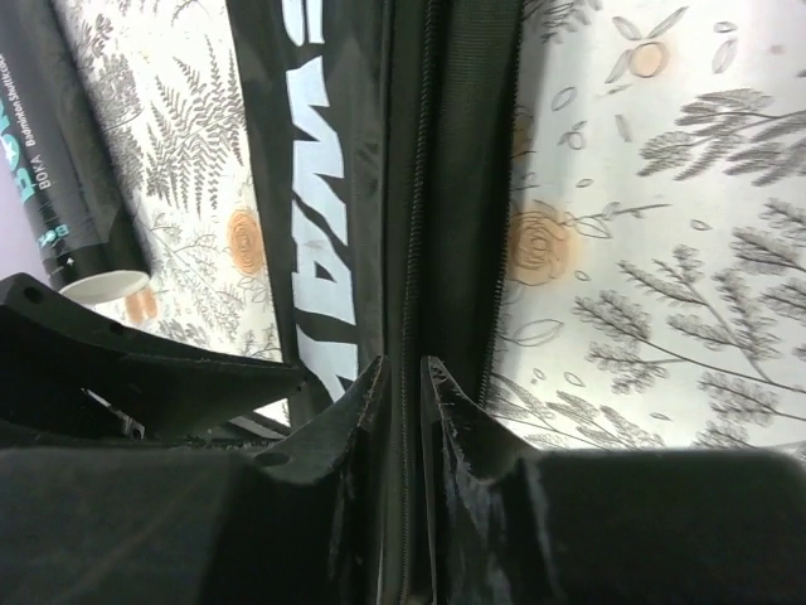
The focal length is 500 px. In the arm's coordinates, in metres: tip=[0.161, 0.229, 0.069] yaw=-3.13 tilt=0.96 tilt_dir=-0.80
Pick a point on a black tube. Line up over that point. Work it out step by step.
Black tube: at (54, 150)
Spot straight below the gripper: (499, 336)
Error right in the image: about -0.364 m
Error up in the image: about 0.086 m
Image right, in the arm's axes = (cos(yaw), sin(yaw)) = (cos(-3.13), sin(-3.13)) = (-1.000, -0.012)
Image up, in the arm's axes = (-sin(yaw), cos(yaw)) = (0.012, -1.000)
Move = error right * image right + error up * image up = -0.364 * (-1.000, -0.012) + 0.086 * (0.012, -1.000) = (0.365, -0.082) m
Target = tip + move = (0.161, 0.229) + (0.365, -0.082) = (0.526, 0.147) m
Distance to move = sqrt(0.365^2 + (-0.082)^2) = 0.374 m
Lined up to begin with (within 0.02 m)? 0.374 >= 0.02, so no
